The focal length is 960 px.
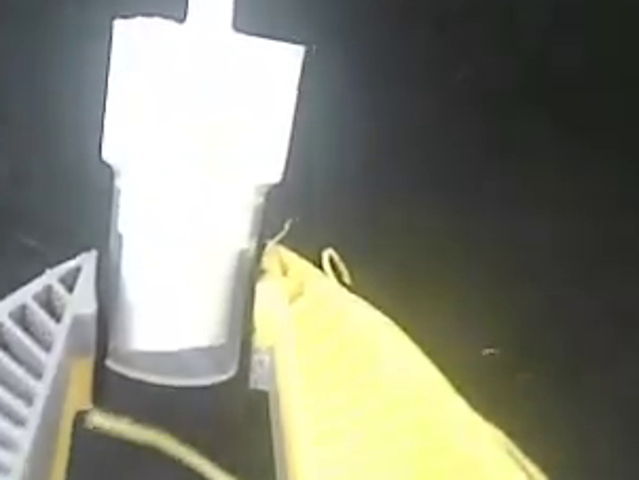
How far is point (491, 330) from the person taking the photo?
20.2 centimetres

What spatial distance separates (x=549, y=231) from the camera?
197 mm

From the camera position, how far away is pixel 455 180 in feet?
0.64

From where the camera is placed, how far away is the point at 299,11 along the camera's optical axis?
0.608 ft

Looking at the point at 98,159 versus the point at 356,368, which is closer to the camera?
the point at 356,368

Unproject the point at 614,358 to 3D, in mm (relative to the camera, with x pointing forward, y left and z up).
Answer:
(203, -58, -23)

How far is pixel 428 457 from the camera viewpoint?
9.7 cm

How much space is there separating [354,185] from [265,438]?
0.06m

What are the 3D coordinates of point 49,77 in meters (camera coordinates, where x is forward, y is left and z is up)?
(0.189, 0.055, 0.033)

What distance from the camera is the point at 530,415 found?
206mm

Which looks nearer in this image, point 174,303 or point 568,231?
point 174,303

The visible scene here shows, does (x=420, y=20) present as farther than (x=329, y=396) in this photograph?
Yes

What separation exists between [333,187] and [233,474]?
0.07 m

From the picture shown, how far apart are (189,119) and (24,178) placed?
0.09m

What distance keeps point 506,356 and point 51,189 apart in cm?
9.9

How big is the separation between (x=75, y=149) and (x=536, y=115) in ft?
0.30

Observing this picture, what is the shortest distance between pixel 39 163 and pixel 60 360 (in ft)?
0.32

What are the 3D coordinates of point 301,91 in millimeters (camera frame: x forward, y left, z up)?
(189, 3, 29)

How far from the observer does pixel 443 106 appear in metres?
0.19

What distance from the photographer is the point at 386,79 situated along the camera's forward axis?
0.619 ft

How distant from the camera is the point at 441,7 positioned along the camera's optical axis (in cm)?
18.5
